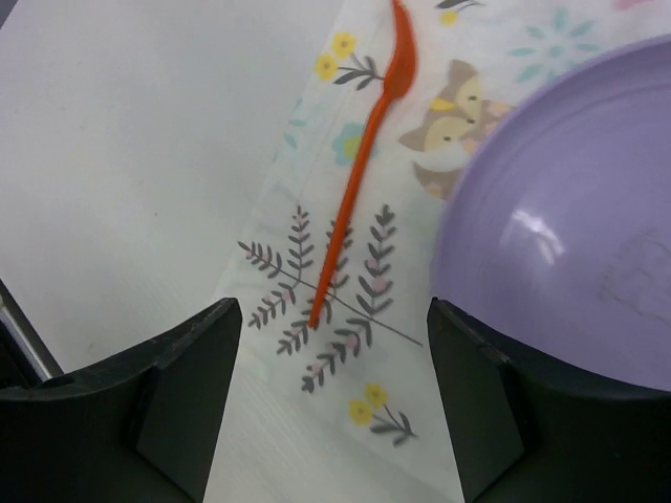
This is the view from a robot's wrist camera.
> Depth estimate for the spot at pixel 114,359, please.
Depth: 0.090m.
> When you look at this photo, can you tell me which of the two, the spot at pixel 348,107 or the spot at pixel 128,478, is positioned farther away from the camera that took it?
The spot at pixel 348,107, by depth.
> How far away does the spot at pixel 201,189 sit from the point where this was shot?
Maybe 0.254m.
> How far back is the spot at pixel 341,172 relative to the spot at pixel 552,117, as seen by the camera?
My estimate is 0.038m.
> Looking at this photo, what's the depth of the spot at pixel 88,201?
0.284m.
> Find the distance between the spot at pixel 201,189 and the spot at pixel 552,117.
The distance is about 0.194m.
